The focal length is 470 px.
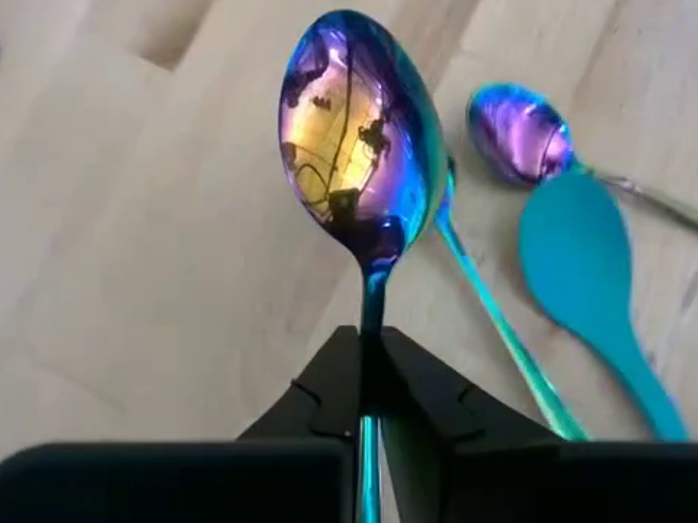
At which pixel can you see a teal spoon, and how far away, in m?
[586,276], 0.159 m

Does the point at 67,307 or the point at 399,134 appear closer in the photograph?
the point at 399,134

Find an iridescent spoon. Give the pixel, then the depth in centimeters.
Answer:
(354, 138), 9.0 centimeters

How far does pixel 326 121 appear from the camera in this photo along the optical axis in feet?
0.300

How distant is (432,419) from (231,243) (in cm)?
12.0

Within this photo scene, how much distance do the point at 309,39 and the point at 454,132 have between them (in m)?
0.087

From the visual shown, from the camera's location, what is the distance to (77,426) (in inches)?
6.31

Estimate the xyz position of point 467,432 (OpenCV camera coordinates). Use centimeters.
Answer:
(1.5, 2.2, 6.1)

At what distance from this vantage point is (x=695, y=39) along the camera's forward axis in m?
0.174

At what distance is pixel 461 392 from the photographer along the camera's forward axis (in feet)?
0.237

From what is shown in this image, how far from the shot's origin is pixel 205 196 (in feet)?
0.559

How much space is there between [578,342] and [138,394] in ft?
0.498

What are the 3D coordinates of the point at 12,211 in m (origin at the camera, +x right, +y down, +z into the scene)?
(-0.130, -0.019, 0.172)

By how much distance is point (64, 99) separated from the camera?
0.177 meters

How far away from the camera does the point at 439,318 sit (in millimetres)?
162

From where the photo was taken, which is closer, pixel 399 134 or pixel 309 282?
pixel 399 134

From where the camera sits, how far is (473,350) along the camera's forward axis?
16.0 centimetres

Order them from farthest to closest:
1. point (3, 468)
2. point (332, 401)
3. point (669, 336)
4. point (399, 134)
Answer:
1. point (669, 336)
2. point (399, 134)
3. point (332, 401)
4. point (3, 468)

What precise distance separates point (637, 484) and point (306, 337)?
0.132 m
